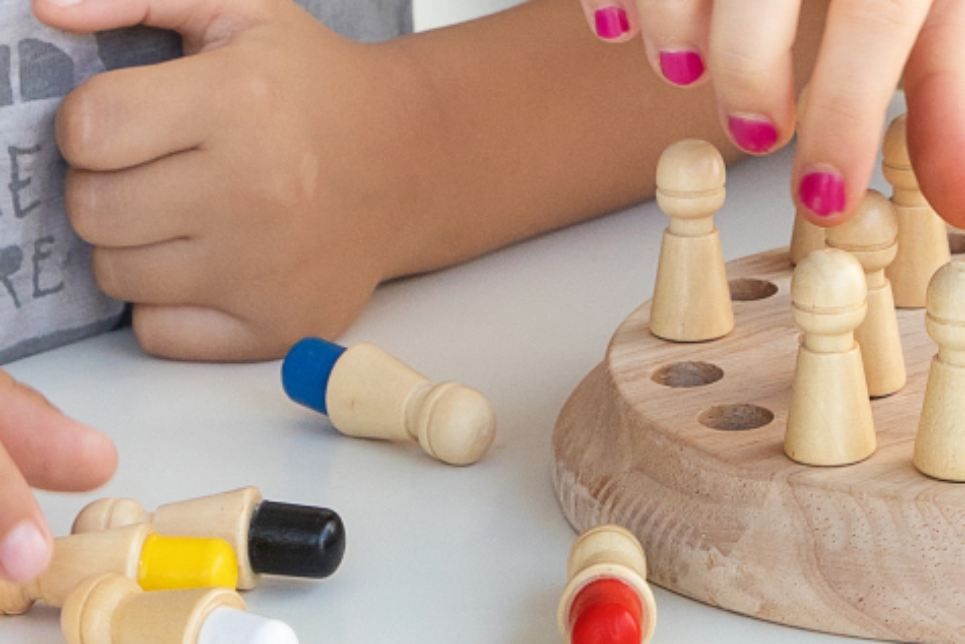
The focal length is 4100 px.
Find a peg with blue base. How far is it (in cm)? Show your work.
Position in the image: (387, 399)
Opposite edges: (285, 362), (492, 437)
Span in pixels = sqrt((492 - 285)**2 + (437 - 362)**2) = 220 px
Actual span ~ 4.3 cm
Distance from the camera = focal length * actual span / span in pixels = 4100 * 4.3 / 220 = 80.1 cm
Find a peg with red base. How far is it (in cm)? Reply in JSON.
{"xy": [606, 600], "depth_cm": 70.6}
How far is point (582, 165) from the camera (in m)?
0.97
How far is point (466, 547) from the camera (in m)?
0.76
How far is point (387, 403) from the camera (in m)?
0.80
